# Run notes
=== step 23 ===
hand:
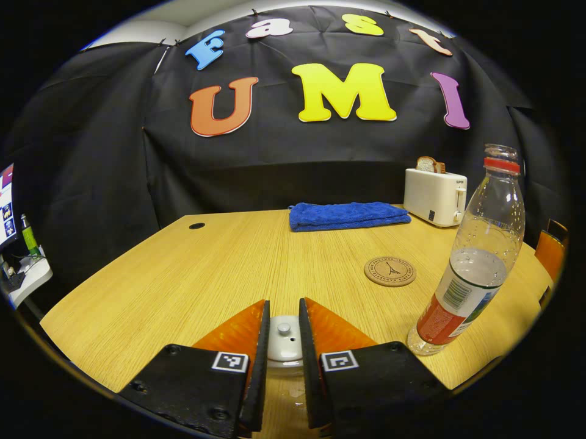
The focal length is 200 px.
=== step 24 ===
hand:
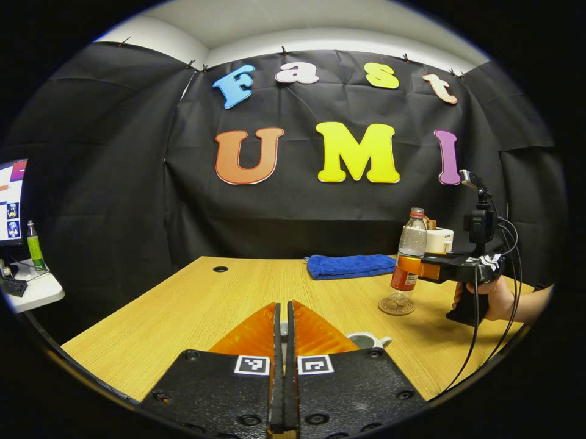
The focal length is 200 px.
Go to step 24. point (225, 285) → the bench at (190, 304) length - 13.9 centimeters
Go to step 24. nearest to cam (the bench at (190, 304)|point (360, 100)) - the bench at (190, 304)
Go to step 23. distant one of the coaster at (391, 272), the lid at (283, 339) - the coaster
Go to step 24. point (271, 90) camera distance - 77.5 centimeters
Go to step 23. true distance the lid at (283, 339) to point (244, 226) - 48.8 centimeters
